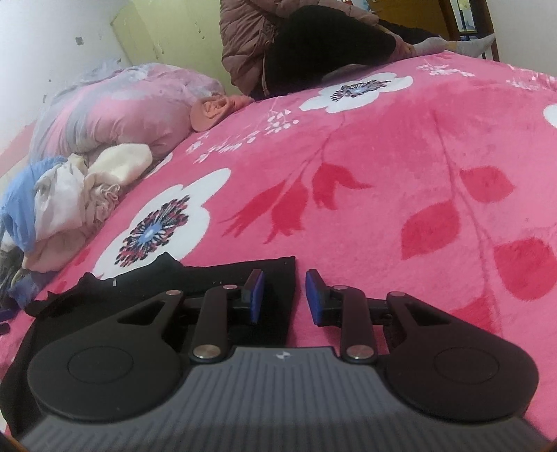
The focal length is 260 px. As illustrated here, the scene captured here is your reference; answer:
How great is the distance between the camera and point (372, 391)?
0.04m

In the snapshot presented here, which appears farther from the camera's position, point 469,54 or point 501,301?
point 469,54

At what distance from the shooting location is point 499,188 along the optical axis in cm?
14.6

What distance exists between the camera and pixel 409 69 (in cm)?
45.4

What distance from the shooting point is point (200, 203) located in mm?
317

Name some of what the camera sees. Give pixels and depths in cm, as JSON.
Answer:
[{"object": "pink-grey quilt", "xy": [122, 111], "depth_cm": 54.6}]

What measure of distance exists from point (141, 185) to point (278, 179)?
0.43 metres

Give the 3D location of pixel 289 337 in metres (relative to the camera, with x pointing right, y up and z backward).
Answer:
(0.003, -0.062, -0.126)

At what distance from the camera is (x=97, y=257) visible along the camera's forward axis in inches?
14.09

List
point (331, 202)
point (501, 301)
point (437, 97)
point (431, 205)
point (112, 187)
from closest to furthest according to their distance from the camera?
point (501, 301), point (431, 205), point (331, 202), point (437, 97), point (112, 187)

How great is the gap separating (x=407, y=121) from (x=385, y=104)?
3.11 inches

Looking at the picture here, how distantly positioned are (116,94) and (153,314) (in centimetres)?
77.8

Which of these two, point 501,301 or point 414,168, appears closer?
point 501,301

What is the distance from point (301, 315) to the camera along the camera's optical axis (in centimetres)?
13.5

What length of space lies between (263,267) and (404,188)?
125mm

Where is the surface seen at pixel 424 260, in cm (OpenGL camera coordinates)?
(8.4, -2.6, -13.8)

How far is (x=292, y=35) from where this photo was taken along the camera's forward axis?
0.52 m

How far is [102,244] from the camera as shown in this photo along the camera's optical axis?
385mm
